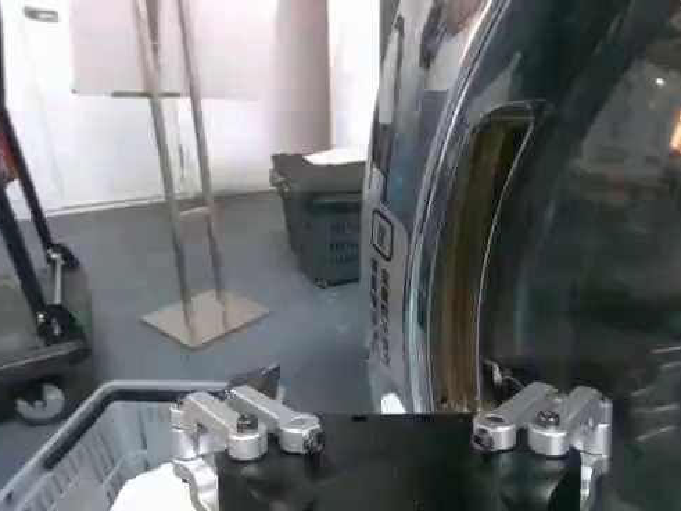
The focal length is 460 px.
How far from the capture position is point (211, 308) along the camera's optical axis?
148.4cm

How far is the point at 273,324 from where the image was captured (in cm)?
139.8

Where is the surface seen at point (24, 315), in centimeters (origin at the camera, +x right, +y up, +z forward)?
(-69.9, -13.4, 104.0)

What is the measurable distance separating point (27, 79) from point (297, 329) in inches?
94.83

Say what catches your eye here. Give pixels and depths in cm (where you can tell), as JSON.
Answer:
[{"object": "dark crate", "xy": [318, 208], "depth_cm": 144.7}, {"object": "metal stand", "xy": [172, 208]}]

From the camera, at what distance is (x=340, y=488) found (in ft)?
0.38

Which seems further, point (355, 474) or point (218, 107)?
point (218, 107)

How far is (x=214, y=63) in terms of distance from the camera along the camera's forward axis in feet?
4.22

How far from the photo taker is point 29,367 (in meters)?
0.87

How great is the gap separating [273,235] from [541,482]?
222.8 cm

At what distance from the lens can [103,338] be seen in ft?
4.39

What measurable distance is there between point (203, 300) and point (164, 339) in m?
0.24

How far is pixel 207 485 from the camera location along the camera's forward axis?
0.13 metres

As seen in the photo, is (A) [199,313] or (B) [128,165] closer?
(A) [199,313]

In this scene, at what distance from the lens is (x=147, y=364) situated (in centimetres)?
119.2

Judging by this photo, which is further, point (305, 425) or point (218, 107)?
point (218, 107)

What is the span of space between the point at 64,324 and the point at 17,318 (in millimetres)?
208

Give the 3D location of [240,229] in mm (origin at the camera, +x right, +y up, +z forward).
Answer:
(-519, 133, 2434)
